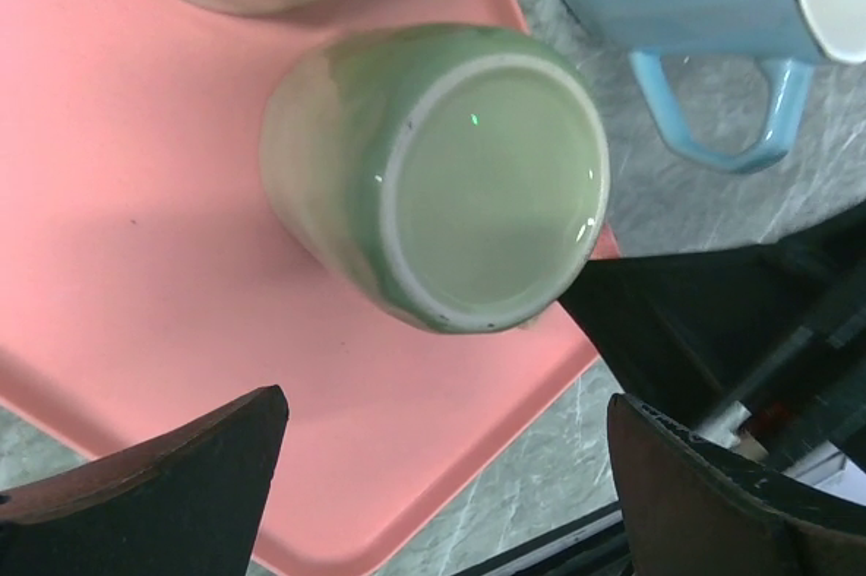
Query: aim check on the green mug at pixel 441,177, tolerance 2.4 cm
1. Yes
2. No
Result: 2.
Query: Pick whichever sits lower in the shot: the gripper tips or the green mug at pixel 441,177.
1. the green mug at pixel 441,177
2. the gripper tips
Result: 2.
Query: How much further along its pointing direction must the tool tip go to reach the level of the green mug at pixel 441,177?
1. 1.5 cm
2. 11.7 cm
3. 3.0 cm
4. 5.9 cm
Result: 3.
